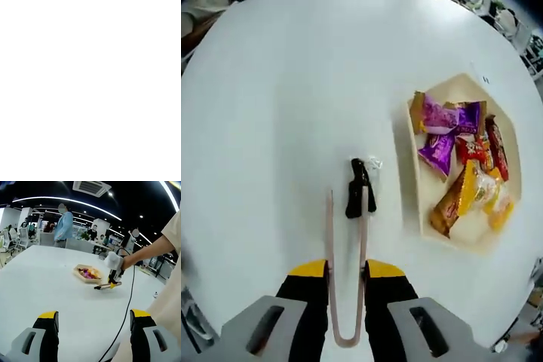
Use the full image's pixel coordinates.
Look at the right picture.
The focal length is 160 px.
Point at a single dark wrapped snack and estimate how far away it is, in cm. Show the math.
Pixel: (356, 188)
Edges: (361, 160), (361, 215)
Size in pixels = 215 − 160 = 55 px
True size ≈ 4.9 cm
Distance = focal length × true size / size in pixels = 160 × 4.9 / 55 = 14.3 cm
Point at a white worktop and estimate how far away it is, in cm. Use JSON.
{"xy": [269, 113], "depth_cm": 14.0}
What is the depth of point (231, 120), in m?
0.138
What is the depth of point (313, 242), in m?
0.145
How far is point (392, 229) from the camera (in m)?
0.148
